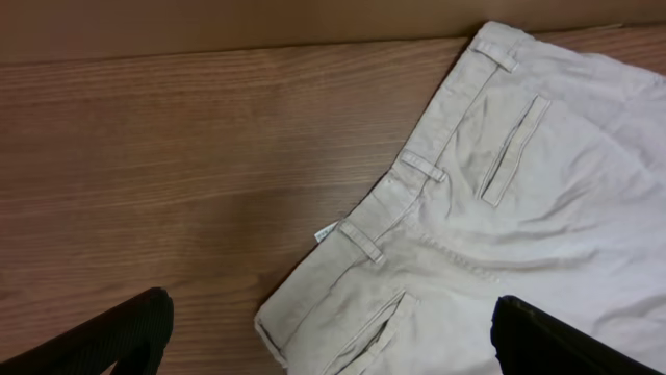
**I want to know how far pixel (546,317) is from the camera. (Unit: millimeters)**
77 mm

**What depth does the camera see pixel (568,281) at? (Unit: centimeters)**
35.9 cm

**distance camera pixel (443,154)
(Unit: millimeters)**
377 mm

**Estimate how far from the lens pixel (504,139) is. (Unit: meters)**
0.380 m

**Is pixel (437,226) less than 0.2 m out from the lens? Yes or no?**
No

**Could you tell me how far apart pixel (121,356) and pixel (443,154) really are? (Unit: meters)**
0.354 m

